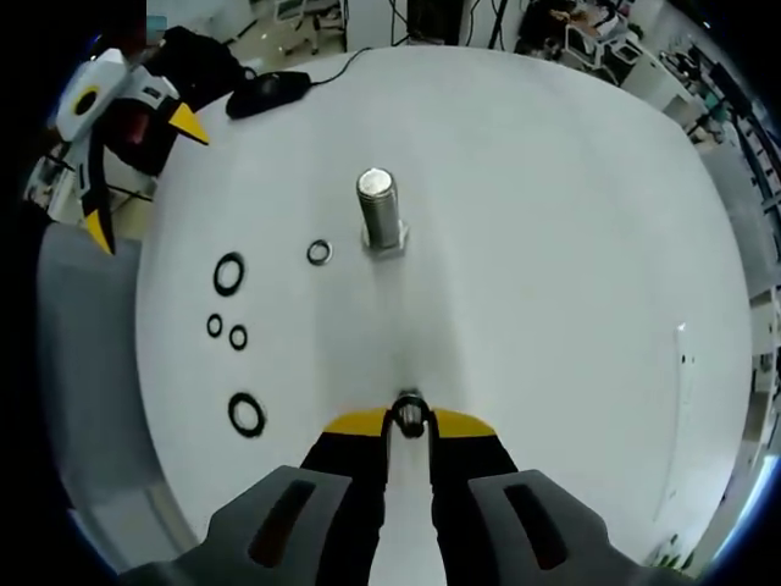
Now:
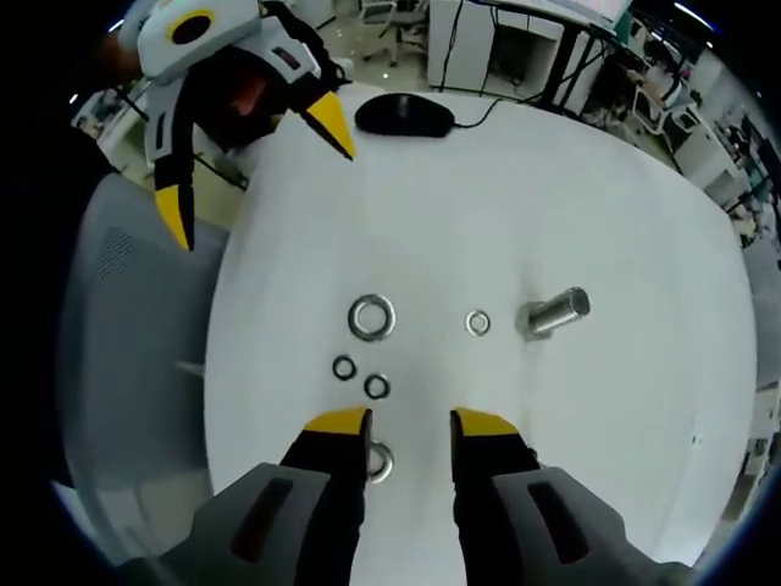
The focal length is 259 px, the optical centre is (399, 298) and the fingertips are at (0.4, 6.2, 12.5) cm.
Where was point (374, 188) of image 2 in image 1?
[238, 163]
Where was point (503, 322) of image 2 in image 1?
[345, 248]
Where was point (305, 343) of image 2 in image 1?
[189, 312]
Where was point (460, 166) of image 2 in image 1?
[312, 118]
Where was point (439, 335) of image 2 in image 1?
[284, 273]
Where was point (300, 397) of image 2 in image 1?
[192, 364]
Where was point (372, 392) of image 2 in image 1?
[235, 342]
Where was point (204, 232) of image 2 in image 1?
[124, 247]
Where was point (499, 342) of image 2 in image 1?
[344, 268]
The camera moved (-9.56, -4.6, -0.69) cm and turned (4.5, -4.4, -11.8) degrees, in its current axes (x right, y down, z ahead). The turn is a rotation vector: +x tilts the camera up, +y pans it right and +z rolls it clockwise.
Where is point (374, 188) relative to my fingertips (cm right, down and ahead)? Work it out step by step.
Same point in image 1: (238, 163)
Lens distortion: too large to triangulate
Depth ≈ 22.7 cm
Right of the camera ≈ -2.4 cm
Down from the camera ≈ -10.3 cm
From the fingertips = (right, down, depth) - fingertips = (-2.4, -10.3, 22.7) - (0.4, 6.2, 12.5) = (-2.8, -16.5, 10.2) cm
Would the fingertips close on that exact spot? no
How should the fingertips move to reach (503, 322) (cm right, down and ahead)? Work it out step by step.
Same point in image 1: (345, 248)
Lens distortion: small
Without the rotation = (345, 248) rotated by (-4.5, 4.4, 11.8) degrees = (375, 261)
Disparity in x = 375 - 503 = -128 px
Pixels from centre = 375 - 399 = -24 px
Depth = (focal length * move right - pixels from centre * move ahead) / disparity = (259 * (-9.56) - (-24) * (-0.69)) / (-128) = (-2476.04 - 16.56) / (-128) = -2492.6 / (-128) = 19.5 cm
Right of the camera ≈ 8.3 cm
Down from the camera ≈ 1.9 cm
From the fingertips = (right, down, depth) - fingertips = (8.3, 1.9, 19.5) - (0.4, 6.2, 12.5) = (7.9, -4.3, 7.0) cm
Would the fingertips close on that exact spot? no
